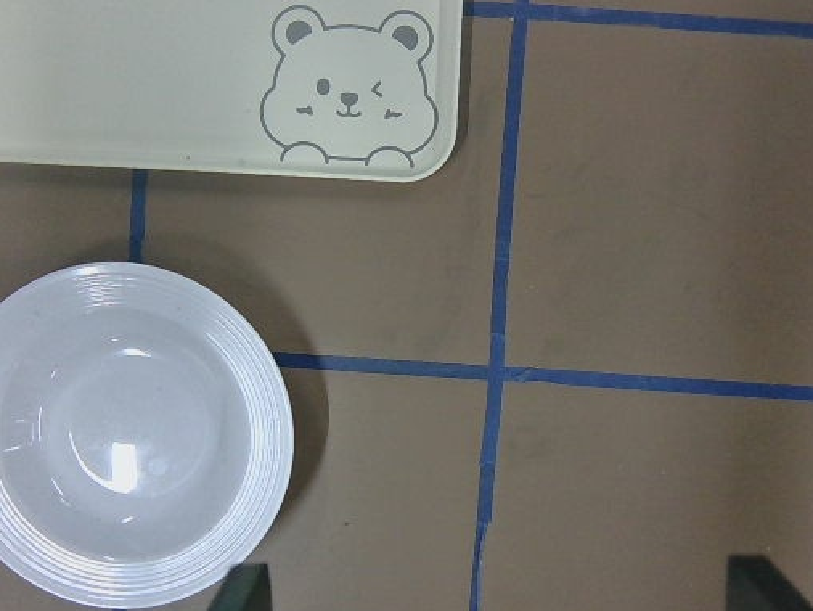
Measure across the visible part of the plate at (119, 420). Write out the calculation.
Physical span ≈ 22.4 cm
Opposite edges: (118, 262), (118, 606)
Span in the image = 606 - 262 = 344 px
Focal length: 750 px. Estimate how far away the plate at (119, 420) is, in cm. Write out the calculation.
Distance = focal length * physical span / span in the image = 750 * 22.4 / 344 = 48.8 cm
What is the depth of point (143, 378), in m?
0.497
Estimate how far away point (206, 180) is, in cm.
49.6
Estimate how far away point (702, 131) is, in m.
0.491
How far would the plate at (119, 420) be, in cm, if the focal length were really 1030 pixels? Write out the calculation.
Distance = focal length * physical span / span in the image = 1030 * 22.4 / 344 = 67.1 cm
